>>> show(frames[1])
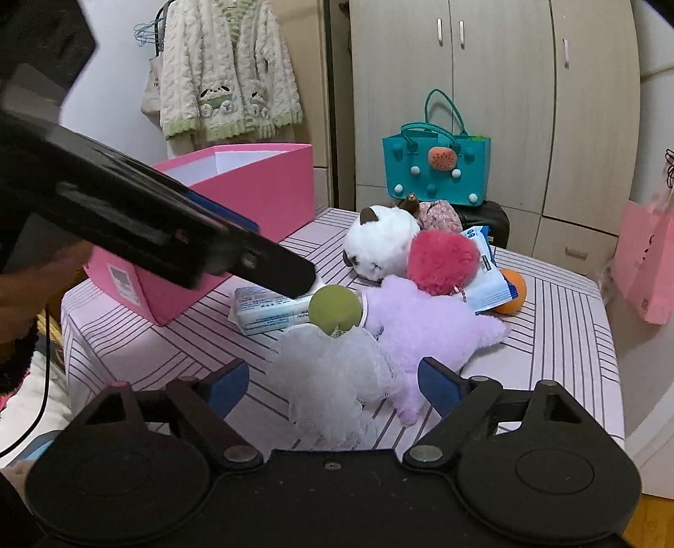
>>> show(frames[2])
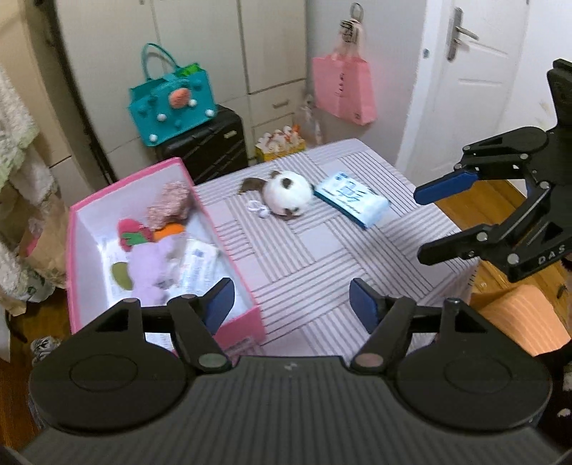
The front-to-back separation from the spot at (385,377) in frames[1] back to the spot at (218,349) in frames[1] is 6.7 cm.
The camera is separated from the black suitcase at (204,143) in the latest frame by 93.0 cm.
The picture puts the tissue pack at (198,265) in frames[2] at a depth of 33.3 cm.
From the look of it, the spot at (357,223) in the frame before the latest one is 29.0 cm from the camera.
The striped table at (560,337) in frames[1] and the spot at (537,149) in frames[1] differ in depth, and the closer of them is the striped table at (560,337) in frames[1].
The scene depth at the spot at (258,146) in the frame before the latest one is 43.1 cm.
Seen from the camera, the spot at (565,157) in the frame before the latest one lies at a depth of 74.7 cm.
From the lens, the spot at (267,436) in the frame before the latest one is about 17.1 cm away.
